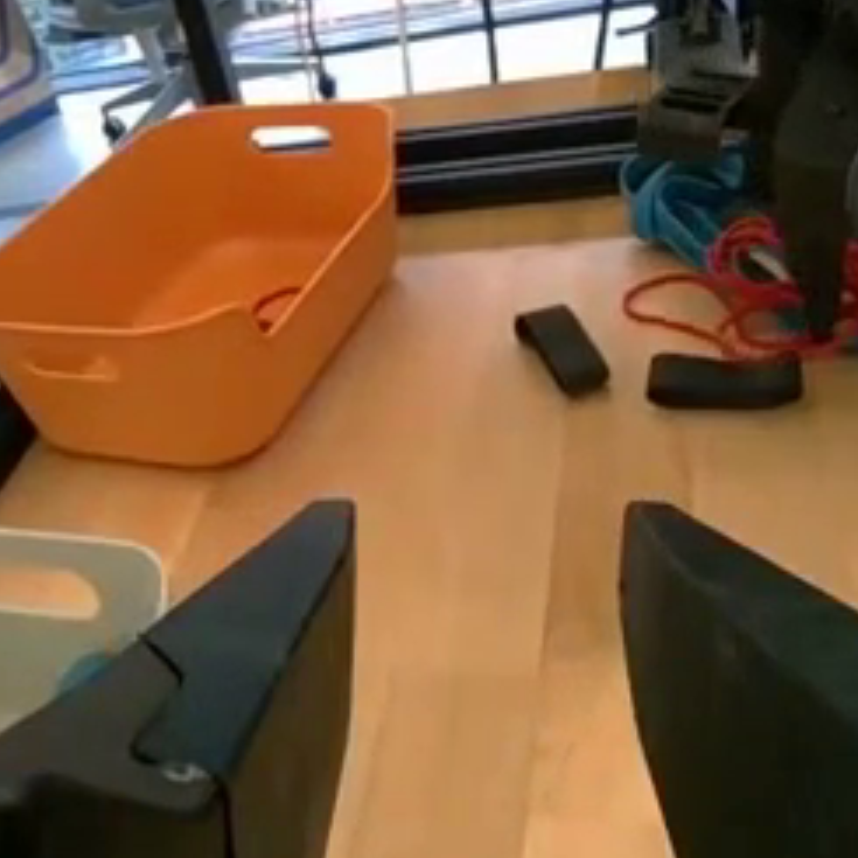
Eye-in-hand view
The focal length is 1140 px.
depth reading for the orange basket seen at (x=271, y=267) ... 59.3 centimeters
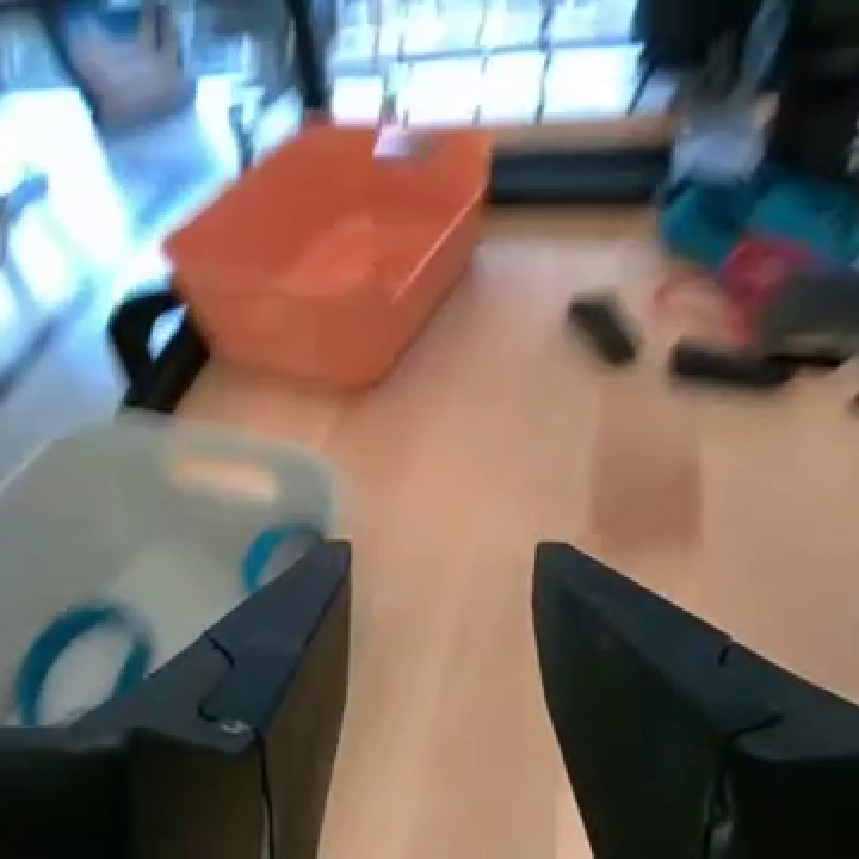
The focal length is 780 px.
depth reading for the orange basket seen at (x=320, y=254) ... 54.9 centimeters
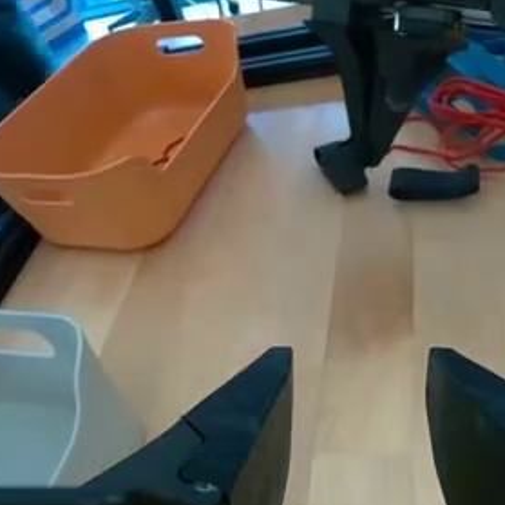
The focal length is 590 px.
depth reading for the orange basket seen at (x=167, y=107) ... 53.2 centimeters
